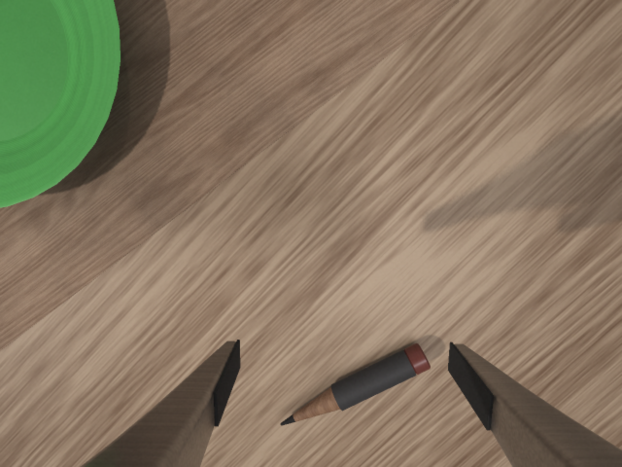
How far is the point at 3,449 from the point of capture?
0.884ft

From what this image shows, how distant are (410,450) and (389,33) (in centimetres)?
27.6

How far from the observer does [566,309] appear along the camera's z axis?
0.835 feet

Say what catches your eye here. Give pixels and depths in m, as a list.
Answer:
- marker [365, 383]: 0.244 m

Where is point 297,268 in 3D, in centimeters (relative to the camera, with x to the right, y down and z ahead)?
(-0.9, 2.2, 25.0)

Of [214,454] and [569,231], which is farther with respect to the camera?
[214,454]

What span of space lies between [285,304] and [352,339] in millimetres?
51

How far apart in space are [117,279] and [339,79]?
0.191 meters

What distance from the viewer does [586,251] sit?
24.9cm

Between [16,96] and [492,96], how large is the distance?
0.944 ft

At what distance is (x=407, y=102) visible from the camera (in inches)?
9.25

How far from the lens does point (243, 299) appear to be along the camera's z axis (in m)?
0.253

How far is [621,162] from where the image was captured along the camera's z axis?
0.240 metres

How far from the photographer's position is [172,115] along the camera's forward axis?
236mm

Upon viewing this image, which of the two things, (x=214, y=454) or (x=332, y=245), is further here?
(x=214, y=454)

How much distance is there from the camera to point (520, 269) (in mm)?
250

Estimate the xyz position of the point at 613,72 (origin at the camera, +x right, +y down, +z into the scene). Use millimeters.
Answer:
(183, -97, 232)
